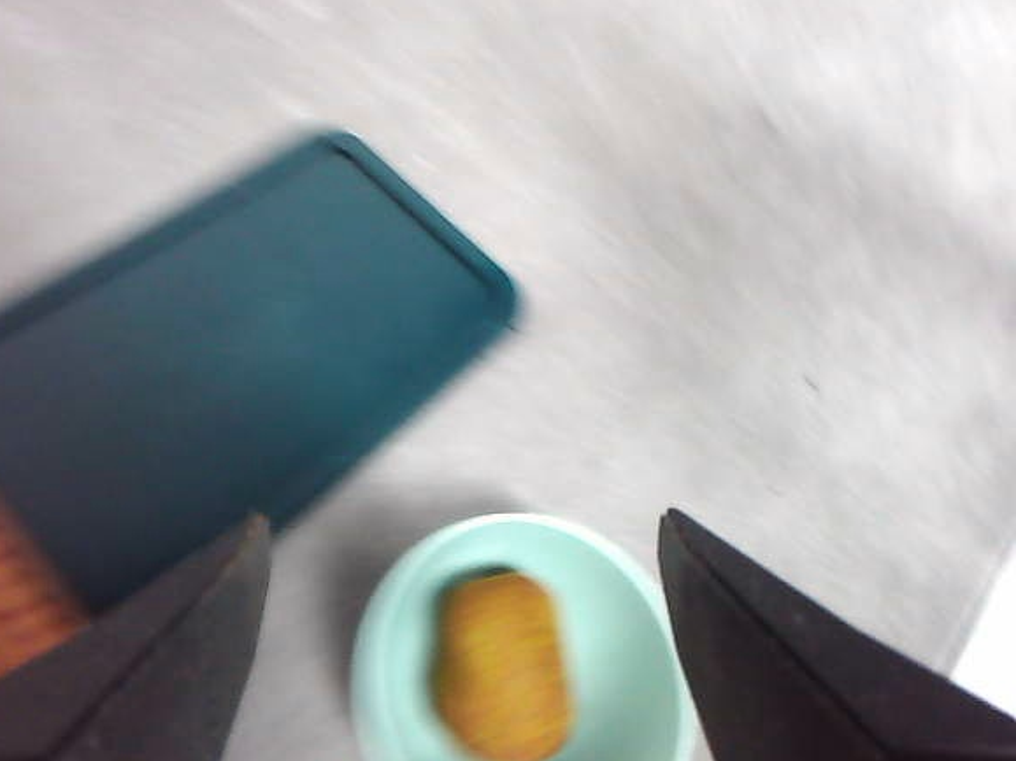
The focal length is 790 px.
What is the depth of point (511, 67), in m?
0.514
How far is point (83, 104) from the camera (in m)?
0.431
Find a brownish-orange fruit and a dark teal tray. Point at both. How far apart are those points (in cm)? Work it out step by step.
Brownish-orange fruit: pixel (499, 675), depth ≈ 29.4 cm
Dark teal tray: pixel (211, 370), depth ≈ 36.9 cm
Offset across the image ≈ 17.0 cm
Depth offset = 36.9 - 29.4 = 7.5 cm
Total distance = sqrt(offset across the image^2 + depth offset^2) = sqrt(17.0^2 + 7.5^2) = 18.6 cm
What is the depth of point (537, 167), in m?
0.478
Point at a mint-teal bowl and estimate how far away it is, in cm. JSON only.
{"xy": [636, 719], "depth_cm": 30.9}
